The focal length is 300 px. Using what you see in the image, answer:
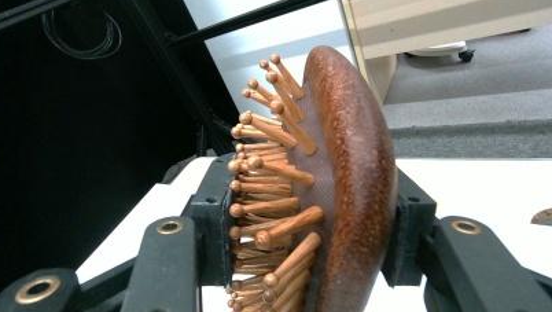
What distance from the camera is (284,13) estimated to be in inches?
37.82

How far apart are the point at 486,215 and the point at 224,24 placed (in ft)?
3.437

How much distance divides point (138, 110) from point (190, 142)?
33.8cm

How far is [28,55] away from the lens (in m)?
1.039

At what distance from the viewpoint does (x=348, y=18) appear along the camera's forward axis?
1.194 metres

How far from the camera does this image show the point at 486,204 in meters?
0.290

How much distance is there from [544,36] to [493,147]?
844mm

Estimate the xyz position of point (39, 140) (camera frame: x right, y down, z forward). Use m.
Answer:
(-0.874, -0.056, 1.078)

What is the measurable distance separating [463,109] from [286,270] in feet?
4.904

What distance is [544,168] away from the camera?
0.301 m

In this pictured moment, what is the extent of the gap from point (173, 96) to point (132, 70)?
9.09 inches

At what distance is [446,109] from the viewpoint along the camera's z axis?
53.04 inches

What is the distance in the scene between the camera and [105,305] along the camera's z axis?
0.063 metres

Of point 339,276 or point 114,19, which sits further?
point 114,19

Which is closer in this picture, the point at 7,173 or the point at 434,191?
the point at 434,191

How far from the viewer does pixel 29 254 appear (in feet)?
3.503

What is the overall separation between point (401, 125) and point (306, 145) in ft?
4.661

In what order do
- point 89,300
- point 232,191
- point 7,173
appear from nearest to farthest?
1. point 89,300
2. point 232,191
3. point 7,173

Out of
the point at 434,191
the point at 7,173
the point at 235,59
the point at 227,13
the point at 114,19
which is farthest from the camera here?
the point at 235,59

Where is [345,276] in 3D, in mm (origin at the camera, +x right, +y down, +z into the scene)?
(15, 26, 64)

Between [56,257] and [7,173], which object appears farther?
[56,257]

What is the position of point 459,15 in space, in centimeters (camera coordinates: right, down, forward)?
(64.3, -49.2, 105.1)

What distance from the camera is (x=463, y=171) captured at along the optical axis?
33.3 cm
